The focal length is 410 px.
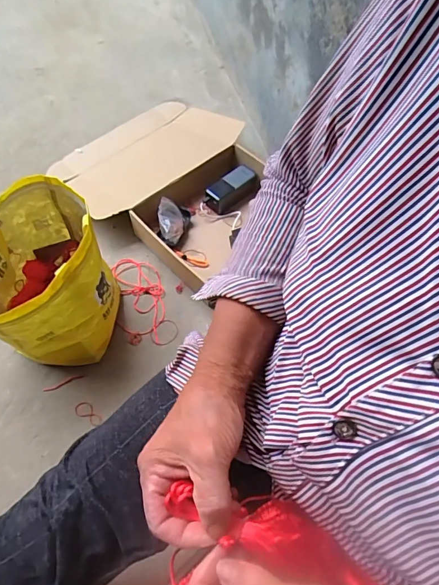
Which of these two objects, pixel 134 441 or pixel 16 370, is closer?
pixel 134 441

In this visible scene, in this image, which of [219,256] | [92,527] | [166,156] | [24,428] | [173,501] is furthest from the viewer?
[166,156]

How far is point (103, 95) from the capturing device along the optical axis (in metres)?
1.134

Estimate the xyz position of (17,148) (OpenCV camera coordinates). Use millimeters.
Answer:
(-519, -367, 1040)

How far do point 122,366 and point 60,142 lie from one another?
2.133ft

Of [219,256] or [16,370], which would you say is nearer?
[16,370]

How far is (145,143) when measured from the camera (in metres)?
1.065

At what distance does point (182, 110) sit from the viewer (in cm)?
110.5

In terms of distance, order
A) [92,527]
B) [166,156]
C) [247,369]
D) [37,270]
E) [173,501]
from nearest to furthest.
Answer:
[173,501]
[247,369]
[92,527]
[37,270]
[166,156]

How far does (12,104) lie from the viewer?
112.7 cm

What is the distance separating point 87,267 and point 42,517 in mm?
367

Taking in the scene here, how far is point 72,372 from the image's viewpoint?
773 millimetres

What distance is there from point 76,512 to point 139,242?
0.619 m

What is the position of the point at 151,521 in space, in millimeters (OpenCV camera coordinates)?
(-48, 161, 275)

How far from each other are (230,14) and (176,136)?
1.152 feet

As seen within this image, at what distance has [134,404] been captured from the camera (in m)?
0.420

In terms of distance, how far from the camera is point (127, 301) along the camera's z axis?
853 mm

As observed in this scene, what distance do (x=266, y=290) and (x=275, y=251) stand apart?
37 mm

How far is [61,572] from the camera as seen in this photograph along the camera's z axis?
38.6cm

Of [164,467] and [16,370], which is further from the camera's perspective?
[16,370]

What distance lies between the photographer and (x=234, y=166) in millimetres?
980

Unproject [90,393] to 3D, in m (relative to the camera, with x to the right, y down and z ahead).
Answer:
(-0.245, 0.193, 0.752)

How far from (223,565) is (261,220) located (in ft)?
0.894
